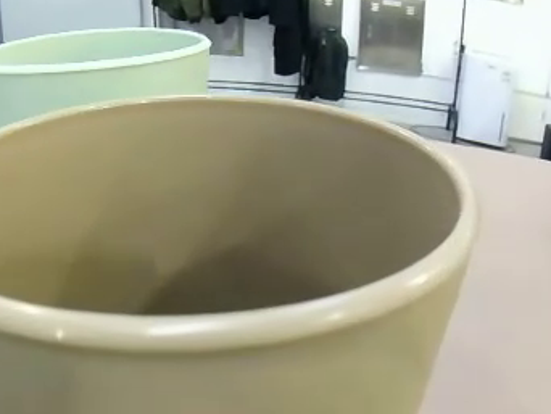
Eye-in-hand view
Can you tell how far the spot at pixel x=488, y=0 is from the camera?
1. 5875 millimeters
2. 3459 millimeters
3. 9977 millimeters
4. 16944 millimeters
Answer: 2
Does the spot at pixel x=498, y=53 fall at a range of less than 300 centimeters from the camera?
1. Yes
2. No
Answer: 2
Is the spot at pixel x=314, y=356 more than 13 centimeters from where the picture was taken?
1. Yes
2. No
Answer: 2
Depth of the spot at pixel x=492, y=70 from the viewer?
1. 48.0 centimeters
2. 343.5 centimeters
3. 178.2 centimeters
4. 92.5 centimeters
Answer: 2
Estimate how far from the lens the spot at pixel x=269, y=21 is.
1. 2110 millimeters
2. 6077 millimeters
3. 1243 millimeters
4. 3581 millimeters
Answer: 4
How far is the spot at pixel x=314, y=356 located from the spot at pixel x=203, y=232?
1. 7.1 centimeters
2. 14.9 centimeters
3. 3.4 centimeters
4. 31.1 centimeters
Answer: 1
